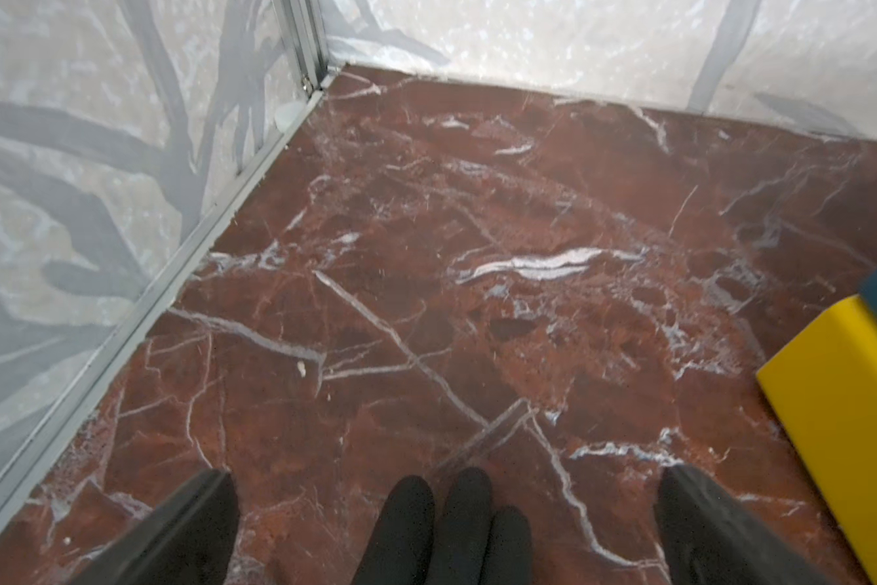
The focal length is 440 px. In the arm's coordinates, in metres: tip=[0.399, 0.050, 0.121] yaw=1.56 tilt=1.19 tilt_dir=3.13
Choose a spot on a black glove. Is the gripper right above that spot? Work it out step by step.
Black glove: at (433, 536)
Where the gripper would land: (446, 564)
Gap right in the image ≈ -0.005 m
Gap up in the image ≈ 0.010 m
Image right, in the arm's axes = (cos(yaw), sin(yaw)) = (cos(1.56), sin(1.56)) = (0.011, 1.000)
Image up, in the arm's axes = (-sin(yaw), cos(yaw)) = (-1.000, 0.011)
Move = gap right * image right + gap up * image up = -0.005 * (0.011, 1.000) + 0.010 * (-1.000, 0.011) = (-0.010, -0.005) m
New position = tip + move = (0.399, 0.050) + (-0.010, -0.005) = (0.389, 0.045) m
Distance to move = sqrt((-0.010)^2 + (-0.005)^2) = 0.011 m
Lined up (within 0.02 m)? 0.011 < 0.02, so yes
